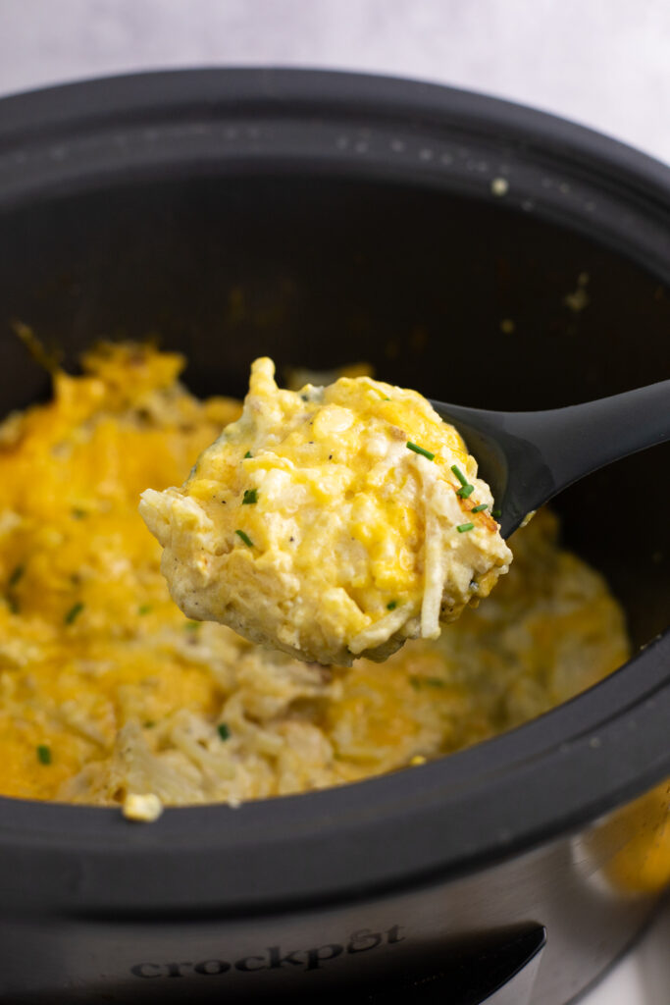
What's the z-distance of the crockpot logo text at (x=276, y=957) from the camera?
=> 440 mm
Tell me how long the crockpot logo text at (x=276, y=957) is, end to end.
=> 73 mm
